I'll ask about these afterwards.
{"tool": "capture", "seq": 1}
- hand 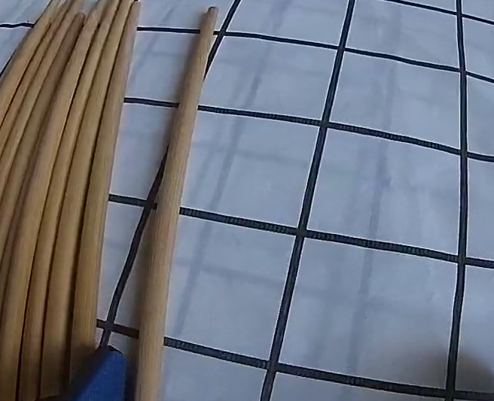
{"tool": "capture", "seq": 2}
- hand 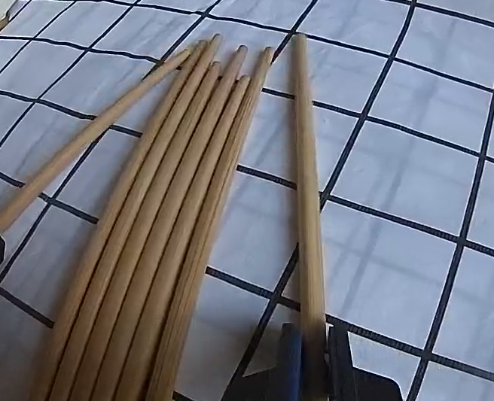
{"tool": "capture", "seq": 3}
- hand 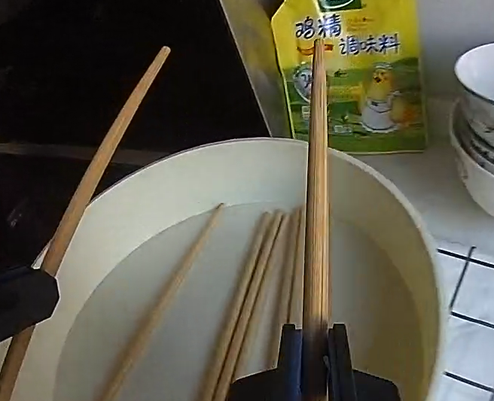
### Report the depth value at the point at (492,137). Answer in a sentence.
In this image, the depth of the point at (492,137) is roughly 22.3 cm.

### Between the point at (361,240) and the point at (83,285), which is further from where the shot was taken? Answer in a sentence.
Depth comparison of the point at (83,285) and the point at (361,240): the farther is the point at (83,285).

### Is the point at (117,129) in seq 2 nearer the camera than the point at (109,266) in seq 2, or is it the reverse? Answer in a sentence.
Of the point at (117,129) in seq 2 and the point at (109,266) in seq 2, the one in front from the camera's view is the point at (109,266) in seq 2.

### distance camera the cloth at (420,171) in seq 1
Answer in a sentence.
The cloth at (420,171) in seq 1 has a depth from the camera of 13.1 cm.

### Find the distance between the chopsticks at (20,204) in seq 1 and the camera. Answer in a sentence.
Measured from the camera, the chopsticks at (20,204) in seq 1 is 13.5 cm away.

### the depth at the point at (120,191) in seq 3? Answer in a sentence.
From where the picture was taken, the point at (120,191) in seq 3 is about 33.4 cm away.

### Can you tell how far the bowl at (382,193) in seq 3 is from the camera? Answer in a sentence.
The distance from the camera to the bowl at (382,193) in seq 3 is 24.7 cm.

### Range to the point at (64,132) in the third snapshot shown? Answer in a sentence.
The point at (64,132) in the third snapshot shown appears at a camera distance of 56.0 cm.

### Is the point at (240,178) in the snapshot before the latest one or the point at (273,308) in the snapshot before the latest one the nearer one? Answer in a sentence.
Of the point at (240,178) in the snapshot before the latest one and the point at (273,308) in the snapshot before the latest one, the shallower in depth is the point at (273,308) in the snapshot before the latest one.

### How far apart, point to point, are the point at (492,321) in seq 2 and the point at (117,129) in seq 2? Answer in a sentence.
As the crow flies, the point at (492,321) in seq 2 to the point at (117,129) in seq 2 is 14.5 cm.

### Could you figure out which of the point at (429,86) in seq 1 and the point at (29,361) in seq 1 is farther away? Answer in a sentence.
From the camera's viewpoint, the farther of the point at (429,86) in seq 1 and the point at (29,361) in seq 1 is the point at (429,86) in seq 1.

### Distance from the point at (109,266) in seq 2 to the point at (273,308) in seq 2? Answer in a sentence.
The estimated distance from the point at (109,266) in seq 2 to the point at (273,308) in seq 2 is 5.2 cm.

